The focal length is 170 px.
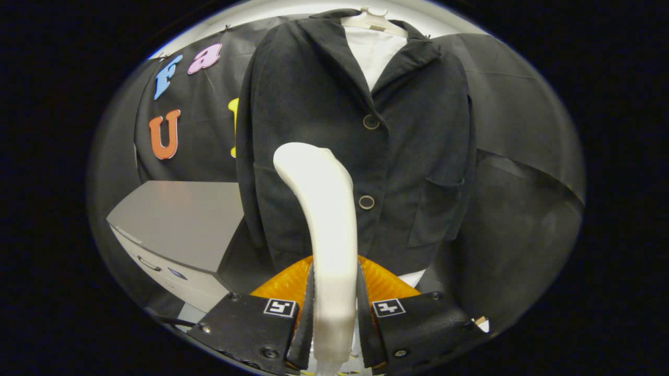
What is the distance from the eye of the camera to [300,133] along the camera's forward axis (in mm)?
204

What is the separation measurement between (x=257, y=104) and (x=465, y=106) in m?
0.354

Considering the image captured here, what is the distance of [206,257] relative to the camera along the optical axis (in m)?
0.181

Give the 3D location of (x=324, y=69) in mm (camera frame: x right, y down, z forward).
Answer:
(-19, -182, 162)

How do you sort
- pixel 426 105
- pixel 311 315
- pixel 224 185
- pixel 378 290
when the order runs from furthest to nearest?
pixel 224 185, pixel 426 105, pixel 378 290, pixel 311 315

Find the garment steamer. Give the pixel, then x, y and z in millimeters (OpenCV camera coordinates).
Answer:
[328, 230], at (-7, 31, 112)

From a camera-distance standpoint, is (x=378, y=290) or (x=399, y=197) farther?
(x=399, y=197)

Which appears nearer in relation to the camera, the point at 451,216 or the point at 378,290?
the point at 378,290

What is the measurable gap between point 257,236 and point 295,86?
0.946 feet

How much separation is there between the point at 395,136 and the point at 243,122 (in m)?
0.226

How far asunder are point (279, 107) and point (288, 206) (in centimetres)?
15.8

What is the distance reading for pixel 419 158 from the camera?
0.227 m

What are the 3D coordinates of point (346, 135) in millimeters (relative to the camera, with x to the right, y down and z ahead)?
(10, -84, 212)

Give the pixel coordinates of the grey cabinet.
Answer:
[177,224]

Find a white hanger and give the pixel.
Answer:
(373, 18)

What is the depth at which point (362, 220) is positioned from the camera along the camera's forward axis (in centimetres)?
25.2

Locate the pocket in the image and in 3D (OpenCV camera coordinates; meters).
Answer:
(436, 209), at (0.164, 0.036, 0.250)

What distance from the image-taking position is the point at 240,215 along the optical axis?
303 mm

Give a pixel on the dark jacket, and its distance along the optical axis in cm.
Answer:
(360, 136), 21.4 cm

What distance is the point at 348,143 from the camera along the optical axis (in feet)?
0.709

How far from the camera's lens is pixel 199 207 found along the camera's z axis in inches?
12.00

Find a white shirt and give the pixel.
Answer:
[373, 52]

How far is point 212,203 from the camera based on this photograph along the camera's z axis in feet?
1.076
